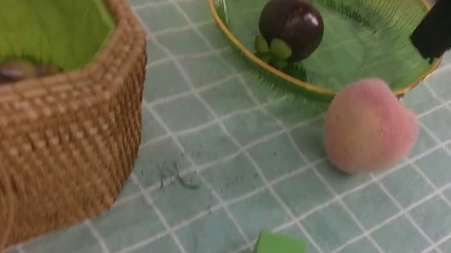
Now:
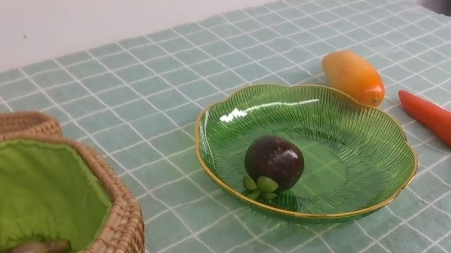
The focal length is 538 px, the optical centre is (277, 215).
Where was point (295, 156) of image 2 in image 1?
[315, 22]
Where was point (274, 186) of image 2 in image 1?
[287, 52]
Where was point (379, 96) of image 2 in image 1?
out of view
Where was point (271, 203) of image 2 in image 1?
[281, 71]
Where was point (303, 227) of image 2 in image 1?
[310, 105]
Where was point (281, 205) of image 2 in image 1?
[292, 76]
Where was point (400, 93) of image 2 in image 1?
out of view
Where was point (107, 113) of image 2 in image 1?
out of view
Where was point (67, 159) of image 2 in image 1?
out of view
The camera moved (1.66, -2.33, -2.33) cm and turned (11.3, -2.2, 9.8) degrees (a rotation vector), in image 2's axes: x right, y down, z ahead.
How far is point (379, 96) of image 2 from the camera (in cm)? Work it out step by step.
In image 1: out of view, so can't triangulate
Depth by eye: about 71.6 cm
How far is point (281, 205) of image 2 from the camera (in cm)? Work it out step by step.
In image 1: (292, 76)
Lens distortion: small
Without the rotation = (292, 76) rotated by (-11.3, 2.2, -9.8) degrees = (298, 182)
Parallax in y = 182 - 205 = -23 px
Pixels from centre = 182 - 215 = -33 px
Depth = (focal length * move down - pixels from centre * move ahead) / parallax = (538 * (-2.33) - (-33) * (-2.33)) / (-23) = (-1253.54 - 76.89) / (-23) = -1330.43 / (-23) = 57.8 cm
